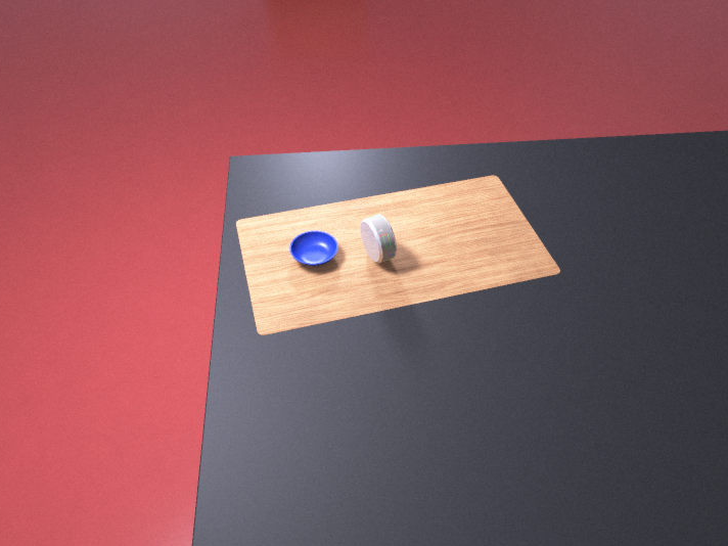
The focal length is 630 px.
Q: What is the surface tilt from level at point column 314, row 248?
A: Roughly 3 degrees
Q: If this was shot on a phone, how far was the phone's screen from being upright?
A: Roughly 47 degrees
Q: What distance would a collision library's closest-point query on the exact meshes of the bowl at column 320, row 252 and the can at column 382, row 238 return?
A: Roughly 4.6 cm
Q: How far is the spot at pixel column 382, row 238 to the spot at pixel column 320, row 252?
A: Roughly 13.8 cm
